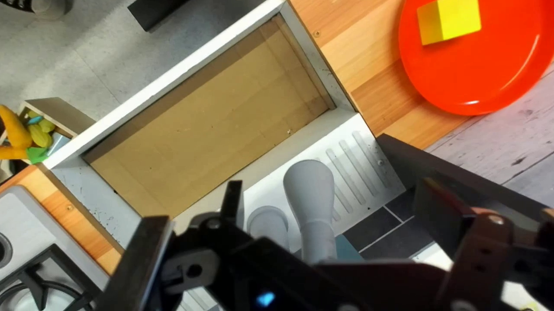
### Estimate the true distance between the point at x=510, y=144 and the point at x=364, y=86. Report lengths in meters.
0.148 meters

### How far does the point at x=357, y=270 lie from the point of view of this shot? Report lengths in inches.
3.8 inches

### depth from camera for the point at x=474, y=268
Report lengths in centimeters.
8.6 centimeters

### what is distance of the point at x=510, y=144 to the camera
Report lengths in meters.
0.296 meters

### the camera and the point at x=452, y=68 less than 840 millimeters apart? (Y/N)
Y

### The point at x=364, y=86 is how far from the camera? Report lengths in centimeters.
35.2 centimeters

